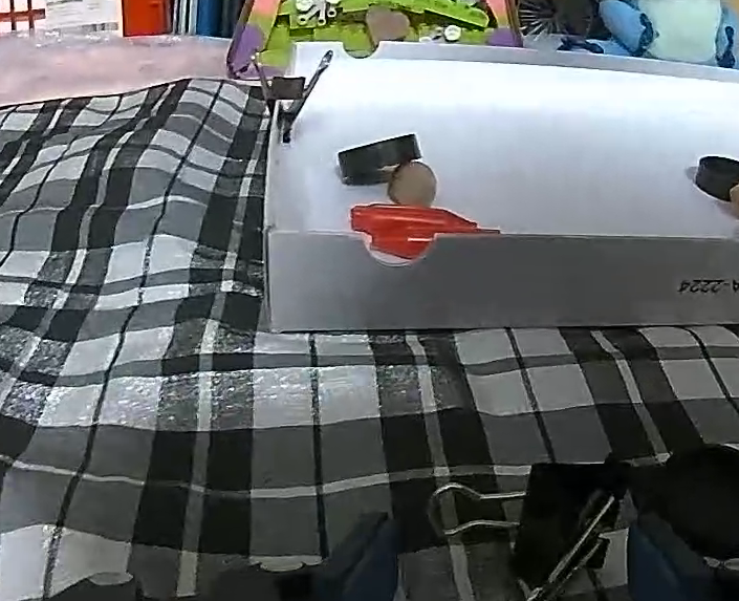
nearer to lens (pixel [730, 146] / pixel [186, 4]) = pixel [730, 146]
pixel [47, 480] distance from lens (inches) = 6.9
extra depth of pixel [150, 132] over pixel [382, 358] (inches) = 4.5
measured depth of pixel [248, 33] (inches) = 17.8
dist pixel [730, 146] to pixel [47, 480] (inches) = 14.7
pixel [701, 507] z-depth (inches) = 7.0
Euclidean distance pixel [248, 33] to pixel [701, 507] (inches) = 15.0
